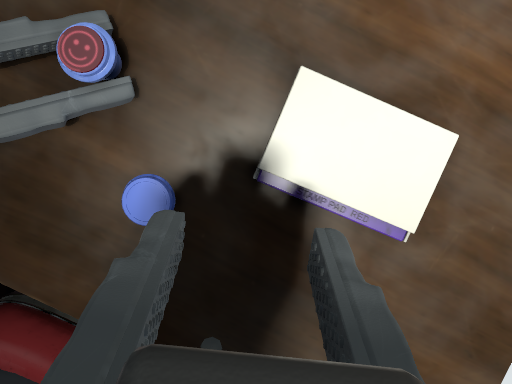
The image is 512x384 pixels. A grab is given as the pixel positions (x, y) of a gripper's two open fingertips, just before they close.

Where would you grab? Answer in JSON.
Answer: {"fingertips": [[320, 229], [385, 82]]}

